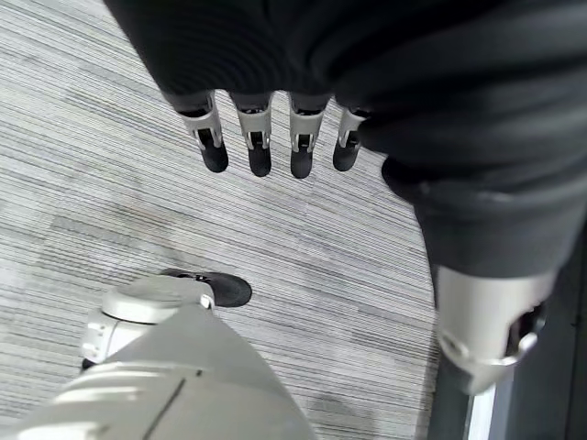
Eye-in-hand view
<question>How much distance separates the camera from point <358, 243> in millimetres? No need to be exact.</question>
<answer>Looks like 715 mm.</answer>
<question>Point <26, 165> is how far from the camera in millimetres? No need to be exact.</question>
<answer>I'd say 505 mm.</answer>
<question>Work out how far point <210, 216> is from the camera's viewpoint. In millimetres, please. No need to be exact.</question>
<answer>Estimated at 599 mm.</answer>
